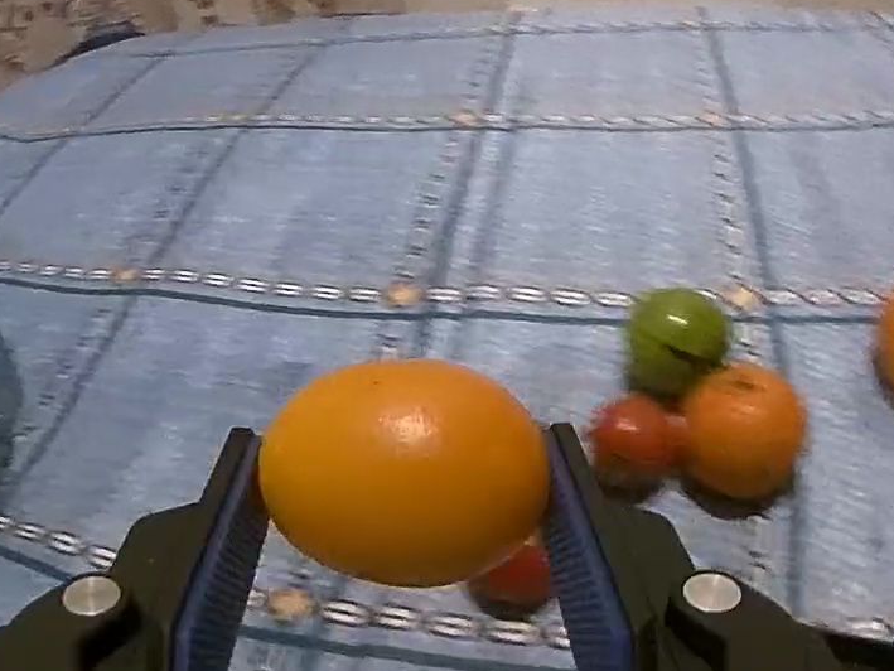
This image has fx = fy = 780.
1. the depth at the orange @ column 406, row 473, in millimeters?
99 mm
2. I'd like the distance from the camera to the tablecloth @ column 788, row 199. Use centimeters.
29.5 cm
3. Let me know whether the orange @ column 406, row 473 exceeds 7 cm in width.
No
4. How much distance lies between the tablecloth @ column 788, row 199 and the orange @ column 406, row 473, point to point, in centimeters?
25.7 cm
